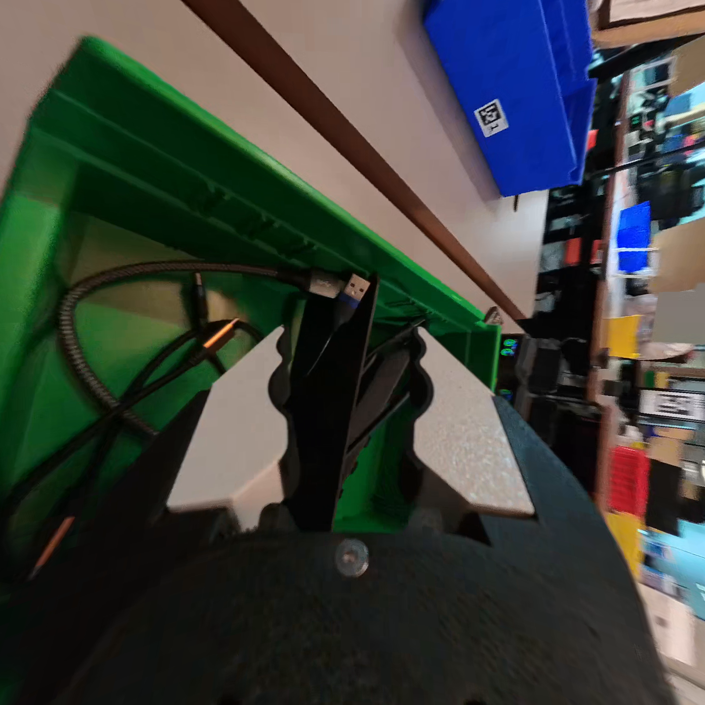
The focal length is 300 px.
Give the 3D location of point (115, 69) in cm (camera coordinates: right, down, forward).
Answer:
(-6.4, -7.7, 8.0)

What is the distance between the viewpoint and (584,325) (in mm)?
1483

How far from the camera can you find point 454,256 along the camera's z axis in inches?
16.83

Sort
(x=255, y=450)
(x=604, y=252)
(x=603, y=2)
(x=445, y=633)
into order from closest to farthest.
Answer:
(x=445, y=633), (x=255, y=450), (x=603, y=2), (x=604, y=252)

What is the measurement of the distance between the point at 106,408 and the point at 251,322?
0.094m

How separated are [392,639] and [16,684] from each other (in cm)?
16.2

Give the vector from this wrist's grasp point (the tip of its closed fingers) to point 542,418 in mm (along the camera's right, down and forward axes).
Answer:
(302, 119, 318)

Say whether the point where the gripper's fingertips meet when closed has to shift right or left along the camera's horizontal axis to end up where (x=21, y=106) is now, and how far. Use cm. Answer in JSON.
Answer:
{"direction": "left", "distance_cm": 15.0}

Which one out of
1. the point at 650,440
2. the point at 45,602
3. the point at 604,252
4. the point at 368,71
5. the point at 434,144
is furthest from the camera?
the point at 650,440

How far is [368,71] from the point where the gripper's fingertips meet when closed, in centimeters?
26.8

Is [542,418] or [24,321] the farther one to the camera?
[542,418]

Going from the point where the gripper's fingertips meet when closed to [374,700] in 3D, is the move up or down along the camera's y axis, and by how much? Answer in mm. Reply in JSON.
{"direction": "down", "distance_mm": 58}

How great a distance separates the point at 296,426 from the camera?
201mm

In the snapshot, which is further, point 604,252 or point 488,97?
point 604,252

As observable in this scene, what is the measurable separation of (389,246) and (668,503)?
2.755m

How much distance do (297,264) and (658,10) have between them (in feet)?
2.360

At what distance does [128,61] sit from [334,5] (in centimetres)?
26.3

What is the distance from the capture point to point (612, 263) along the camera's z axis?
146.7 centimetres

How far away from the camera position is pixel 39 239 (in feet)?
0.344

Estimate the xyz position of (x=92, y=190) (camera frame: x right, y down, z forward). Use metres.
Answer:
(-0.113, -0.071, 0.129)

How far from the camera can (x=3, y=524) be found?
0.124 m

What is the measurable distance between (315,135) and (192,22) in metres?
0.094

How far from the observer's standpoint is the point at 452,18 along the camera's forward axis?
30.7 cm

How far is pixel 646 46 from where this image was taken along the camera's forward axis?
79.4 cm

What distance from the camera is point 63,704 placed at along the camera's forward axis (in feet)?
0.122

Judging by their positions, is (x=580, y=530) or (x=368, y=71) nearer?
(x=580, y=530)

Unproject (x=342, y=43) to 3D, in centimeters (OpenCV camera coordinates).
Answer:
(-0.8, -25.8, 24.7)
